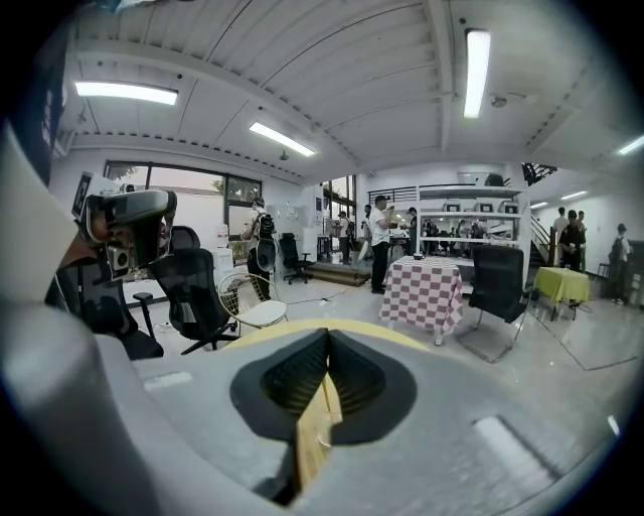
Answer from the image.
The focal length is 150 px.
- In this picture, how far from the camera is the checkered table, in cm?
- About 122 cm.
- Point 234,233: more than 800 cm from the lens or not?
- No.
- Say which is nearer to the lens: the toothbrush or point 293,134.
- No toothbrush visible.
